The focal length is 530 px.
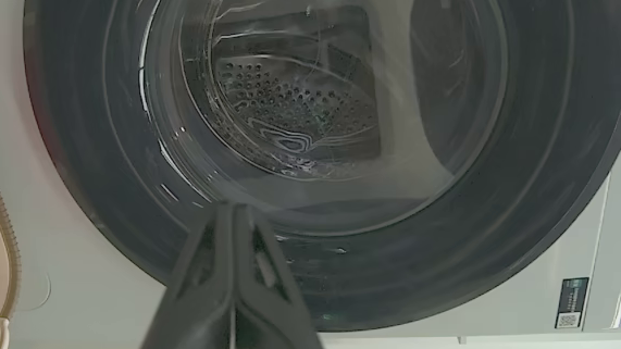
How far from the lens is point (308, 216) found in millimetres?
518

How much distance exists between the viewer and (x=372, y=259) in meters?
0.492

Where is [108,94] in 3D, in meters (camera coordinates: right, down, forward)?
(-0.166, -0.066, 0.421)

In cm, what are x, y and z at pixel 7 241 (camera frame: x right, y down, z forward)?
(-28.5, 6.5, 47.0)

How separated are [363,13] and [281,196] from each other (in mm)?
184

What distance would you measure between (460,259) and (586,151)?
13.6cm

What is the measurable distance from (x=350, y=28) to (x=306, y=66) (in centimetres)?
4.9

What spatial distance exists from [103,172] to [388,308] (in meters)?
0.280

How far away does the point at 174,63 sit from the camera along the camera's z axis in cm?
45.3

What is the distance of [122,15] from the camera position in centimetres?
40.1

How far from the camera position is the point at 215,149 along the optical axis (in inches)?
19.50

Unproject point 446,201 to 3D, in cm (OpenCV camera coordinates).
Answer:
(11.4, 2.4, 47.3)

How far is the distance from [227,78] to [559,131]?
264 millimetres

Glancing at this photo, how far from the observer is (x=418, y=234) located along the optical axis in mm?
484

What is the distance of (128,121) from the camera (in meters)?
0.440

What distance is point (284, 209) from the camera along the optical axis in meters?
0.513

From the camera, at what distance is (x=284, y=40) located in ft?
1.508

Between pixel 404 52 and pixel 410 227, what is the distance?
0.497 ft
